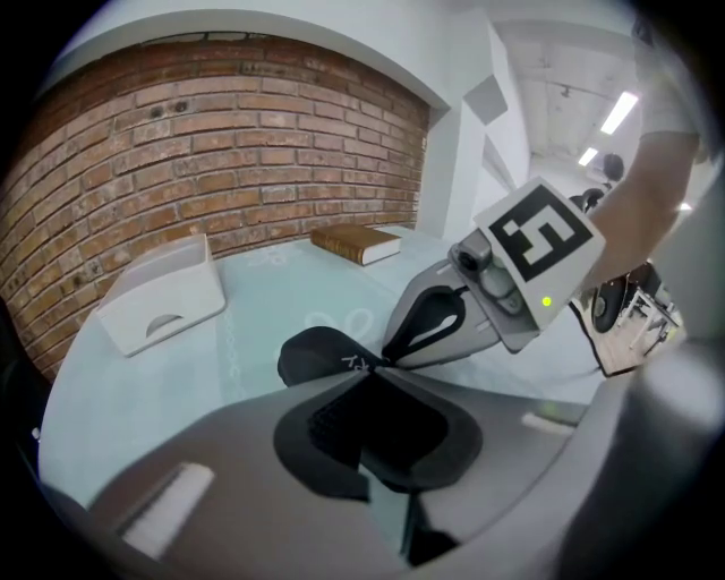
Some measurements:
Between the surface at (369, 295) and the surface at (341, 241), the one closer to the camera is the surface at (369, 295).
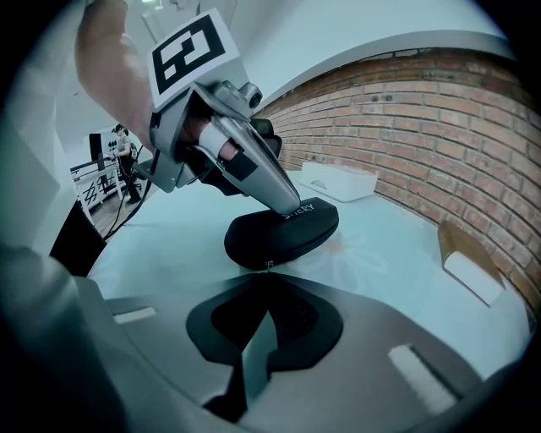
Between the surface at (389, 173) and the surface at (341, 283), the one closer to the camera is the surface at (341, 283).
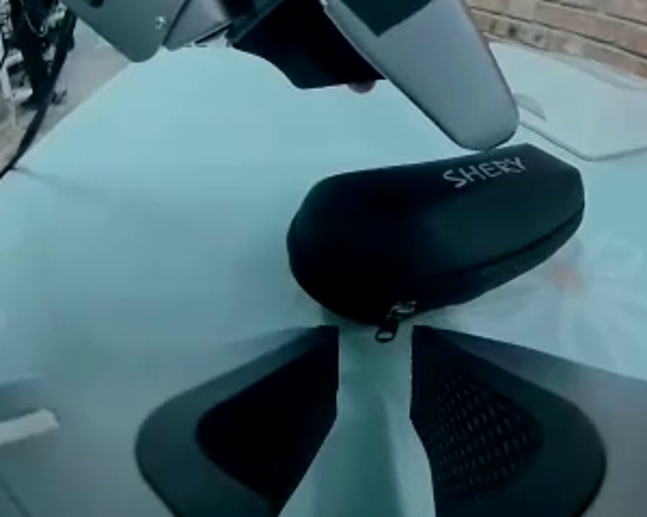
Between the surface at (167, 171) and the surface at (104, 401), the one closer to the camera is the surface at (104, 401).
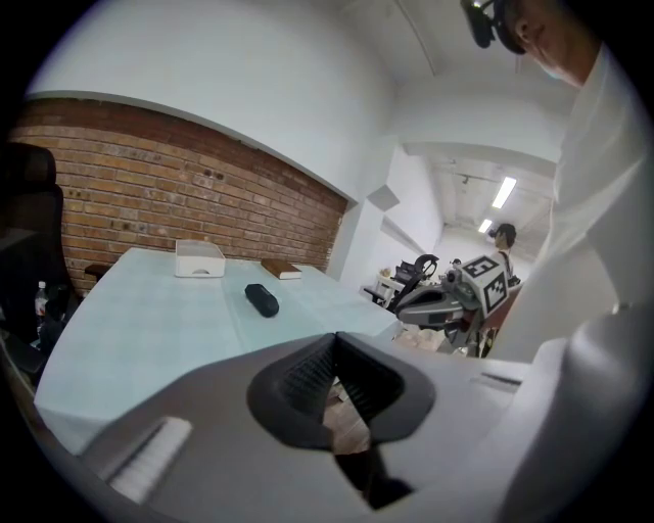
Between the surface at (461, 343) and the surface at (326, 285), the one closer to the camera is the surface at (461, 343).
